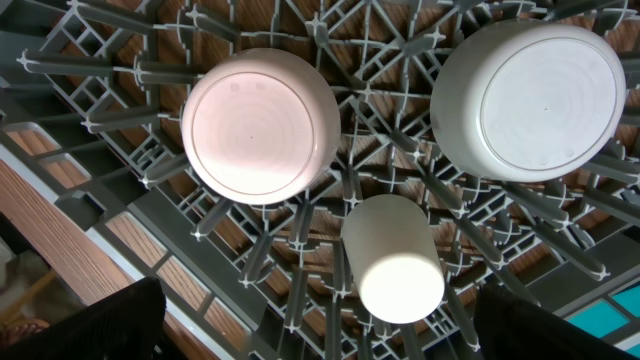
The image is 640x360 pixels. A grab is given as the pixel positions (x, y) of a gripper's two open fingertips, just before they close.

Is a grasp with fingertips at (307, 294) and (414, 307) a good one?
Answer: No

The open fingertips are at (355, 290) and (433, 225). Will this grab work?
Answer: Yes

